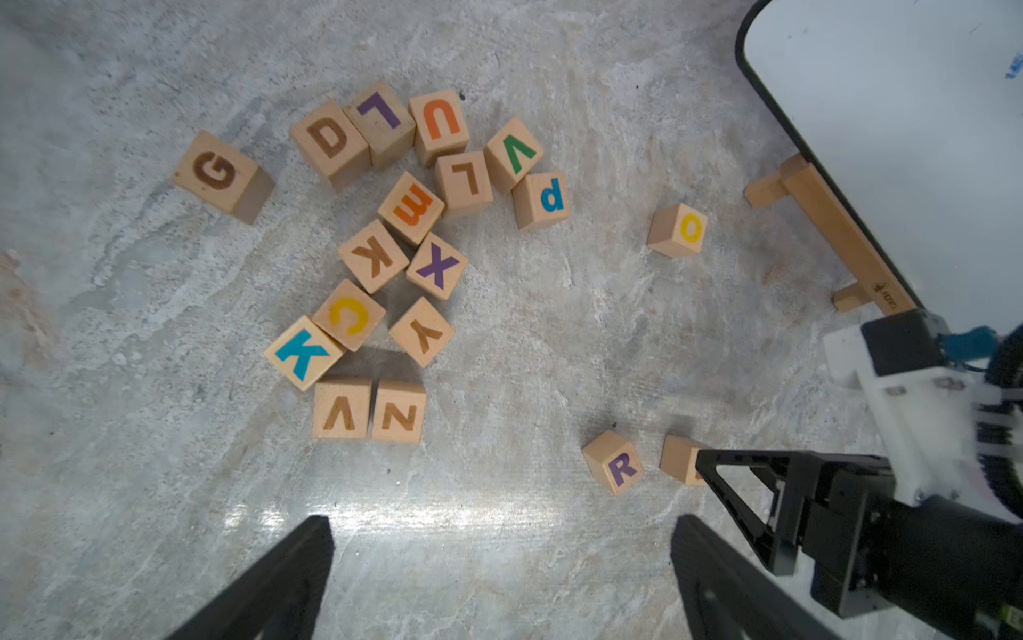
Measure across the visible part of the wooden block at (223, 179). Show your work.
True span: about 2.9 cm
Edge pixels: (209, 203), (240, 153)
Span in pixels = sqrt((240 - 209)^2 + (203 - 153)^2) = 59 px
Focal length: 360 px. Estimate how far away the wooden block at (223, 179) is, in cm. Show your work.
Distance from the camera = focal length * true span / span in pixels = 360 * 2.9 / 59 = 17.7 cm
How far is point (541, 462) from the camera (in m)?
0.281
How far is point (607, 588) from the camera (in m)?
0.306
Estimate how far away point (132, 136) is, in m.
0.197
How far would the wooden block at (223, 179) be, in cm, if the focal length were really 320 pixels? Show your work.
Distance from the camera = focal length * true span / span in pixels = 320 * 2.9 / 59 = 15.7 cm
